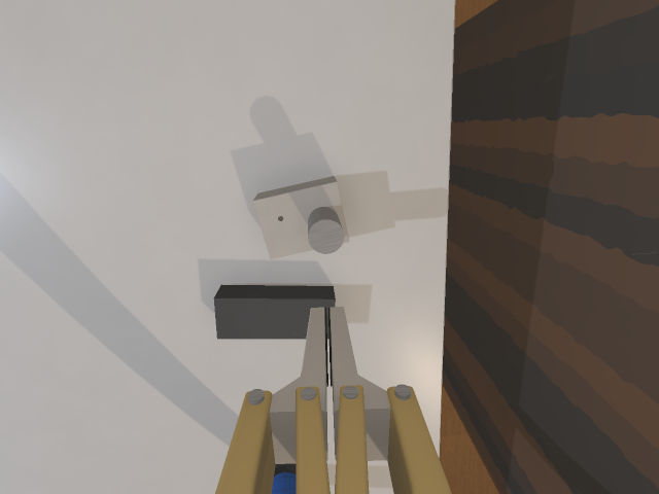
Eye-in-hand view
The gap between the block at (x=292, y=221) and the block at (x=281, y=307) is 6 cm.
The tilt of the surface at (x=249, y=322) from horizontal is 0 degrees.
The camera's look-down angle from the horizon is 70 degrees.
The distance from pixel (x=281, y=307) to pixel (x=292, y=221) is 12 cm.
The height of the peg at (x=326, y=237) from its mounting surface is 6 cm.
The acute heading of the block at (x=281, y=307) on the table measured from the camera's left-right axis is 3 degrees.
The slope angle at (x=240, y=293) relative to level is 88 degrees.
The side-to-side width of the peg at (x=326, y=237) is 4 cm.
